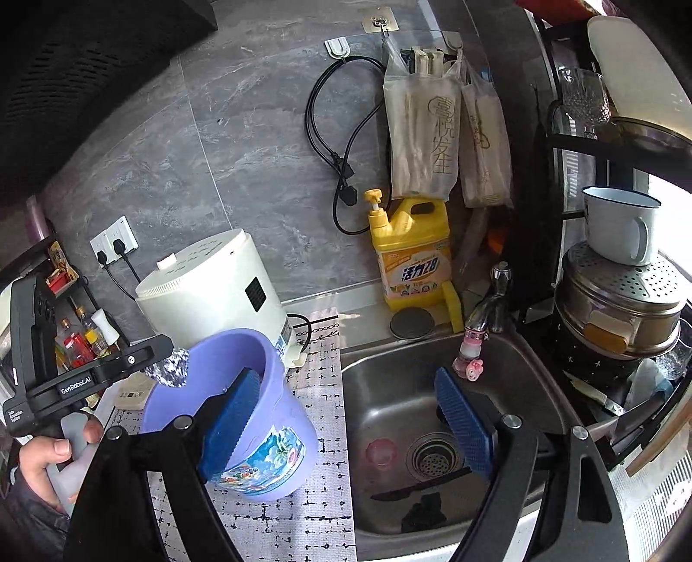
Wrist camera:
I need the actual distance from the point at (459, 400) to the point at (472, 139), not the on-screen one.
(1) 175 cm (2) 42 cm (3) 21 cm (4) 86 cm
=> 2
What's the range from the camera to the point at (459, 400)?
(1) 40 cm (2) 19 cm (3) 9 cm
=> 3
From the point at (412, 211), how far is the point at (344, 323)?
(1) 52 cm (2) 37 cm (3) 27 cm
=> 3
What depth does the camera see the point at (341, 397) at?
(1) 64 cm (2) 25 cm (3) 40 cm (4) 103 cm
=> 3
In three-dimensional space, how far apart are the point at (341, 397) and the point at (202, 296)?
(1) 45 cm (2) 26 cm
=> 2
From the camera, how far is the point at (344, 323)?
(1) 87 cm (2) 55 cm (3) 135 cm
=> 2
Please tell me the depth of the point at (152, 383) as seen from the camera.
(1) 143 cm (2) 48 cm (3) 249 cm (4) 83 cm
=> 2
